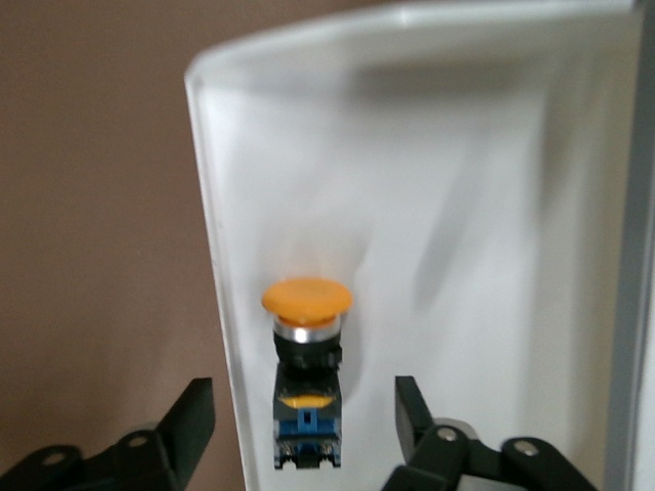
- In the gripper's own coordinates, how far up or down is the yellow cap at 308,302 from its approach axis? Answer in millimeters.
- up: 34 mm
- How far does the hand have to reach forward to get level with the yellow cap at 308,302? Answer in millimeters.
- 17 mm
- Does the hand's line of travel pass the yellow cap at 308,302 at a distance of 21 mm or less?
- no
